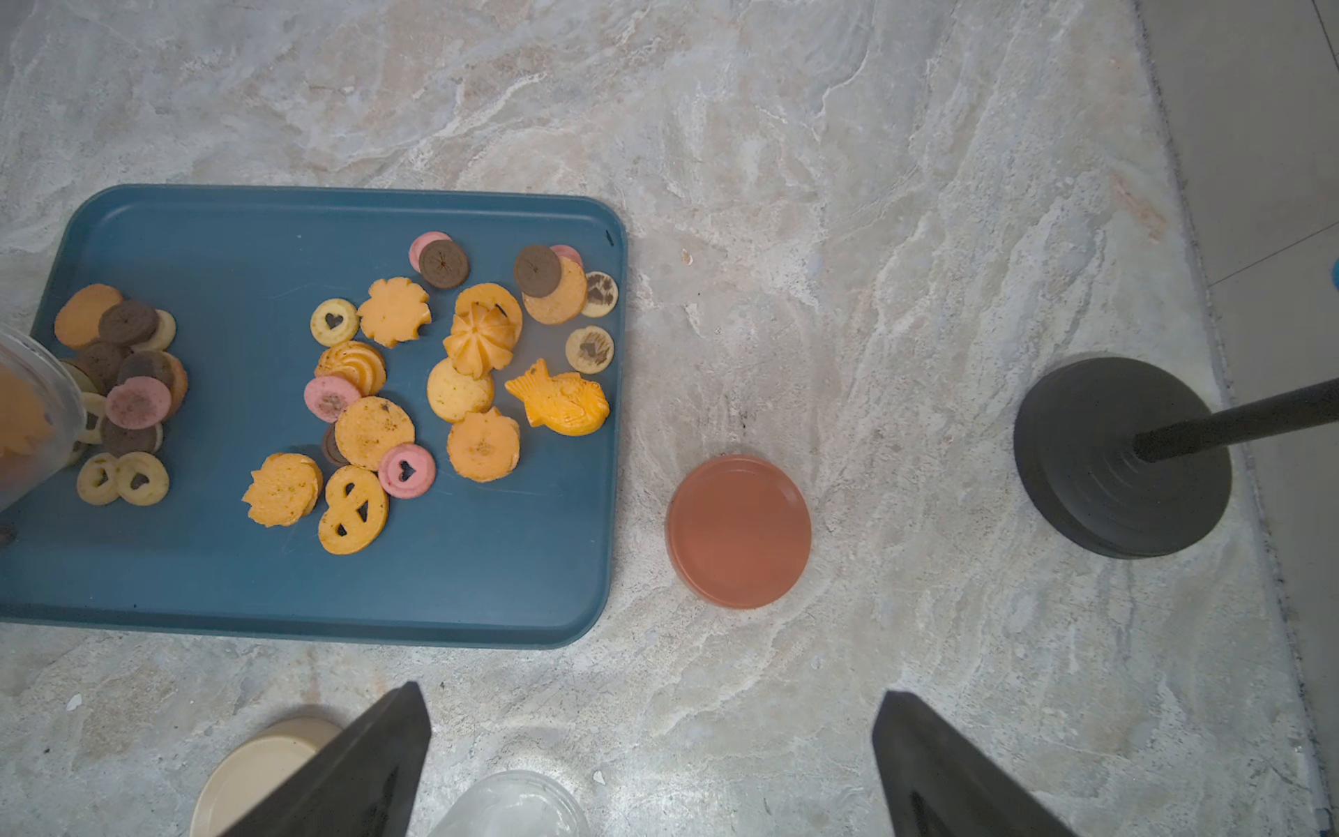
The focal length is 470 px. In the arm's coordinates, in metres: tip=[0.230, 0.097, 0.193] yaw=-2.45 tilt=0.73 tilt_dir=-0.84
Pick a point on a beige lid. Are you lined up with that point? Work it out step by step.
Beige lid: at (267, 759)
Where the gripper would land if lowered vertically: (661, 625)
Offset right in the picture ≈ -0.219 m
Offset up in the picture ≈ -0.067 m
Picture right, in the arm's axes = (cos(yaw), sin(yaw)) = (cos(-2.45), sin(-2.45)) = (-0.770, -0.638)
Picture up, in the arm's axes = (-sin(yaw), cos(yaw)) = (0.638, -0.770)
Move = offset right × picture right + offset up × picture up = -0.219 × (-0.770, -0.638) + (-0.067) × (0.638, -0.770) = (0.126, 0.191) m
Target = tip + move = (0.230, 0.097) + (0.126, 0.191) = (0.356, 0.288) m
Distance to move = √(0.126² + 0.191²) = 0.229 m
Lined up (within 0.02 m)? 0.229 ≥ 0.02, so no
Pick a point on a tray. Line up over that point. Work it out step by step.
Tray: at (485, 565)
Where the gripper would land if lowered vertically: (661, 625)
Offset right in the picture ≈ -0.106 m
Offset up in the picture ≈ 0.032 m
Picture right, in the arm's axes = (cos(yaw), sin(yaw)) = (cos(-2.45), sin(-2.45)) = (-0.770, -0.638)
Picture up, in the arm's axes = (-sin(yaw), cos(yaw)) = (0.638, -0.770)
Move = offset right × picture right + offset up × picture up = -0.106 × (-0.770, -0.638) + 0.032 × (0.638, -0.770) = (0.102, 0.043) m
Target = tip + move = (0.230, 0.097) + (0.102, 0.043) = (0.332, 0.140) m
Distance to move = √(0.102² + 0.043²) = 0.111 m
Already lined up (within 0.02 m)? 0.111 ≥ 0.02, so no
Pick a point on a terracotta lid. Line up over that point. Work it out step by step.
Terracotta lid: at (736, 524)
Where the gripper would land if lowered vertically: (661, 625)
Offset right in the picture ≈ 0.043 m
Offset up in the picture ≈ 0.053 m
Picture right, in the arm's axes = (cos(yaw), sin(yaw)) = (cos(-2.45), sin(-2.45)) = (-0.770, -0.638)
Picture up, in the arm's axes = (-sin(yaw), cos(yaw)) = (0.638, -0.770)
Move = offset right × picture right + offset up × picture up = 0.043 × (-0.770, -0.638) + 0.053 × (0.638, -0.770) = (0.001, -0.068) m
Target = tip + move = (0.230, 0.097) + (0.001, -0.068) = (0.231, 0.029) m
Distance to move = √(0.001² + (-0.068)²) = 0.068 m
Already lined up (within 0.02 m)? 0.068 ≥ 0.02, so no
